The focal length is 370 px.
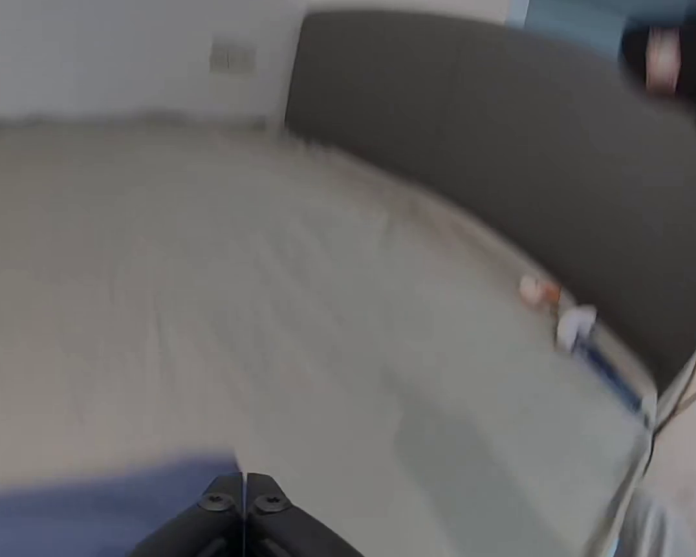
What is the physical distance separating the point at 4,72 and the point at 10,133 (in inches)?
10.42

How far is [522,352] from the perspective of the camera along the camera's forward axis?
47.7cm

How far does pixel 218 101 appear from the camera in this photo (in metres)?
1.24

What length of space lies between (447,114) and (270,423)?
0.88 meters

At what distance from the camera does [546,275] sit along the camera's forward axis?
75.3 cm

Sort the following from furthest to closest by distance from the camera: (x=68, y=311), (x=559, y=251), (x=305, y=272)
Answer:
1. (x=559, y=251)
2. (x=305, y=272)
3. (x=68, y=311)

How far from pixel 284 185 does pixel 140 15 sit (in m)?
0.87

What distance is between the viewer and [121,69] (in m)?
0.94

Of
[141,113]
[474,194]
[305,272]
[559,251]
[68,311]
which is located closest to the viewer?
[68,311]

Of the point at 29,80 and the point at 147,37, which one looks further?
the point at 147,37

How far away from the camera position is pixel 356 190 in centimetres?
86.2

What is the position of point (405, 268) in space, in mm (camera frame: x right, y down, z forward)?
(88, -15, 560)

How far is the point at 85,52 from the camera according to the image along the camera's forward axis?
830 mm

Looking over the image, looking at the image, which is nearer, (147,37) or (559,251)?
(559,251)

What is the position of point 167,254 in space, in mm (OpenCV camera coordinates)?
(-207, -31, 392)

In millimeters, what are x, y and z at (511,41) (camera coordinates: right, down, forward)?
(409, -539, 708)

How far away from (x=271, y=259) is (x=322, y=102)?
0.98m

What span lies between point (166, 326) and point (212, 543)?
0.883 ft

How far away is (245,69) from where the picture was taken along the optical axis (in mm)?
1229

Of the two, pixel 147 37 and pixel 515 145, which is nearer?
pixel 515 145

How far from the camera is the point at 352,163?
1.12 metres

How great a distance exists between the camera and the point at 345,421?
282 mm

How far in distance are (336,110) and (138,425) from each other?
3.894 feet
